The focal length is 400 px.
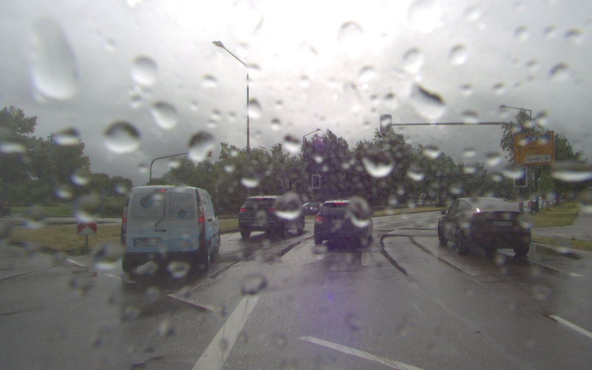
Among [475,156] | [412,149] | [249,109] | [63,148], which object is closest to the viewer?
[475,156]

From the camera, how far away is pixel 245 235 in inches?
643

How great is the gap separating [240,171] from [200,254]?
3917 centimetres

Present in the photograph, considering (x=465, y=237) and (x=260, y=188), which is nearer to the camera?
(x=465, y=237)

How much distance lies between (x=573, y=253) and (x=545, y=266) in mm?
3205

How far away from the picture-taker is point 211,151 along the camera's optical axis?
33103 millimetres

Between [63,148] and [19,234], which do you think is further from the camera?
[63,148]

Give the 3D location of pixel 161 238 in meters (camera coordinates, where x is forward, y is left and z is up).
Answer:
(8.17, 2.68, -1.03)

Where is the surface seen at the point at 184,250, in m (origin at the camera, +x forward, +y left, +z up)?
(8.27, 2.27, -1.28)

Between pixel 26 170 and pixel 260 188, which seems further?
pixel 260 188

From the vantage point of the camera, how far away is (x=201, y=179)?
1852 inches

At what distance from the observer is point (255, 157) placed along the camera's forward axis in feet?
164

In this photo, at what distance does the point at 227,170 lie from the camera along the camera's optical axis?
46.7 metres

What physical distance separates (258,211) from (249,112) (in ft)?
36.4

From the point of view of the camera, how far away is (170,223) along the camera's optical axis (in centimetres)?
827

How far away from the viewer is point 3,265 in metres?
9.39

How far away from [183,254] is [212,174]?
39.9 metres

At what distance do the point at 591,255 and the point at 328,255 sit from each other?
735 centimetres

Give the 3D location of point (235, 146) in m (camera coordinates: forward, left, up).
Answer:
(48.15, 7.18, 4.45)

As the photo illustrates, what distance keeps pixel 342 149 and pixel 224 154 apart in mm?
16766

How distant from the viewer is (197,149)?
3350cm

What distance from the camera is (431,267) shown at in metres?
9.06

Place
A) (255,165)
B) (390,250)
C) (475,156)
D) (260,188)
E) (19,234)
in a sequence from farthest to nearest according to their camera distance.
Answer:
1. (260,188)
2. (255,165)
3. (475,156)
4. (19,234)
5. (390,250)
